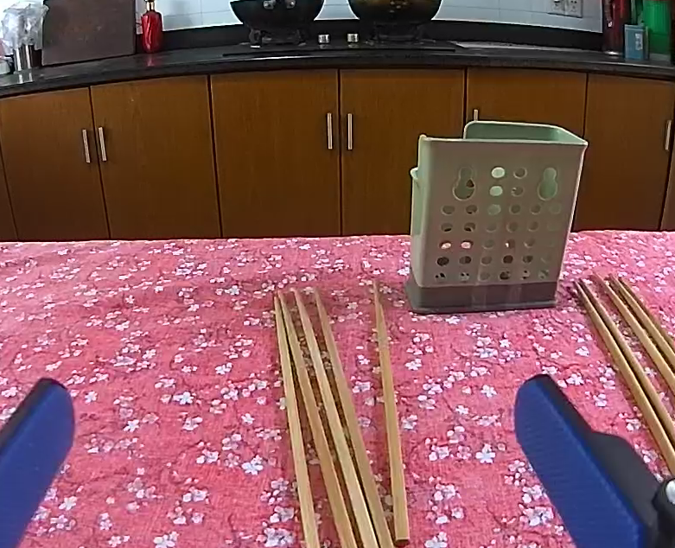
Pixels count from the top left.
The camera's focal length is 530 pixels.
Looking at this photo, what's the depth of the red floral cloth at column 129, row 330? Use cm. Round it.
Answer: roughly 40 cm
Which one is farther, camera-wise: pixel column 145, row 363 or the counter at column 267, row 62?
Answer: the counter at column 267, row 62
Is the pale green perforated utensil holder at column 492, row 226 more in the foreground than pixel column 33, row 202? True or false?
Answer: true
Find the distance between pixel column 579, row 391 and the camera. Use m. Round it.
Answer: roughly 0.33 m
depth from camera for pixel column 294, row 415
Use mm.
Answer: roughly 315 mm
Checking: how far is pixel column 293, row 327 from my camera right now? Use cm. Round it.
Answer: roughly 41 cm
